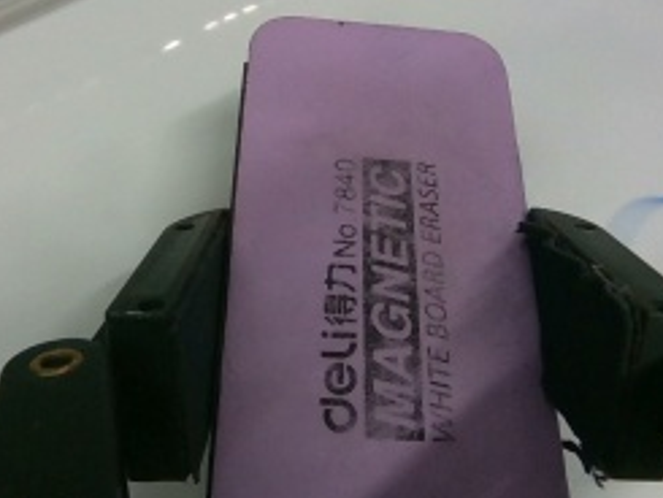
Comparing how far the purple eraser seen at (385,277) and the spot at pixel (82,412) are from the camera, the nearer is the spot at pixel (82,412).
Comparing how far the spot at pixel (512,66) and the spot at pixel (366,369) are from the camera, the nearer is the spot at pixel (366,369).
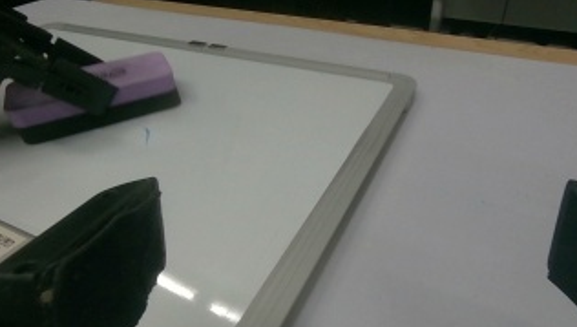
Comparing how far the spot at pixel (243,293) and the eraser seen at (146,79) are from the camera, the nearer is the spot at pixel (243,293).
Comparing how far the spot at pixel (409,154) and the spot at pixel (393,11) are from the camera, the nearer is the spot at pixel (409,154).
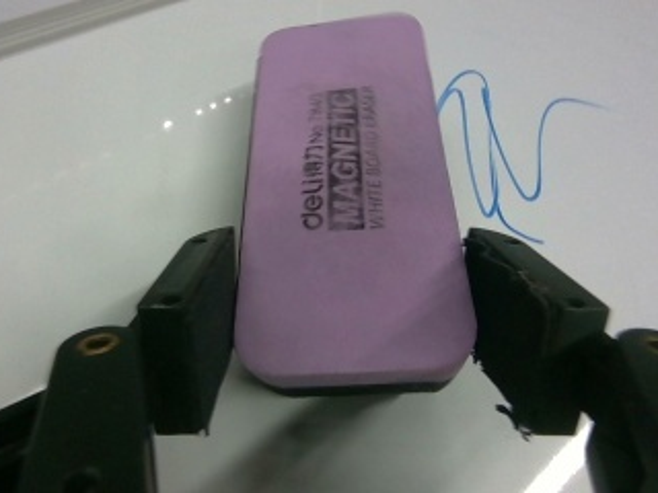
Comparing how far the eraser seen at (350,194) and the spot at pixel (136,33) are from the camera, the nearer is the eraser seen at (350,194).
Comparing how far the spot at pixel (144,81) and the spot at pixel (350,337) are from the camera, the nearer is the spot at pixel (350,337).
